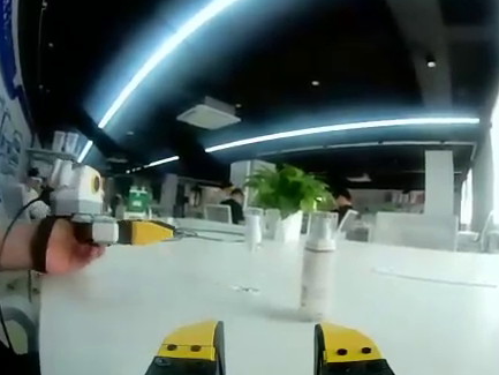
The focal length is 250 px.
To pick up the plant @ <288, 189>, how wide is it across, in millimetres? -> 196 millimetres.
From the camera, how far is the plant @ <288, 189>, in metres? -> 0.943 metres.
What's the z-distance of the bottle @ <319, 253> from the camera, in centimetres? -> 25.0 centimetres.
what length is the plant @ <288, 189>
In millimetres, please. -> 281 millimetres.
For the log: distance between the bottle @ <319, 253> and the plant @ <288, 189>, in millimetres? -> 704 millimetres.
